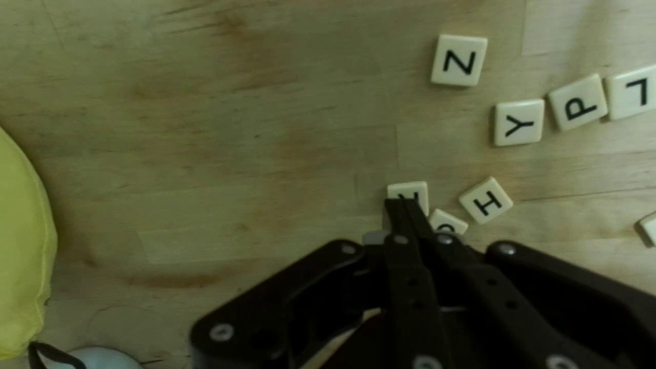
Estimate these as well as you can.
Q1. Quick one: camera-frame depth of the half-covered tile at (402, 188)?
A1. about 0.181 meters

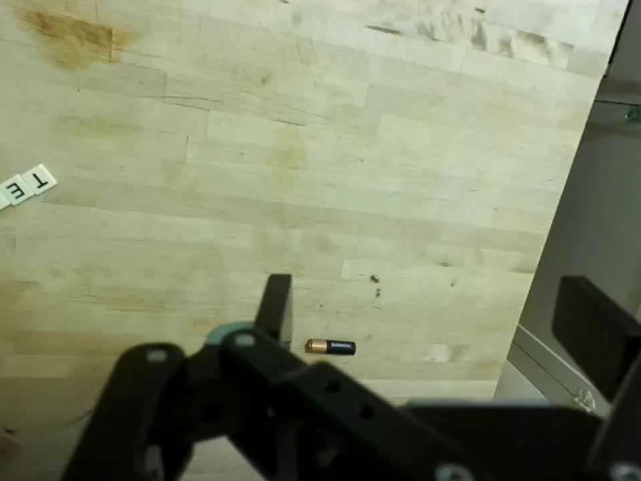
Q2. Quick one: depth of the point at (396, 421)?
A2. about 0.081 meters

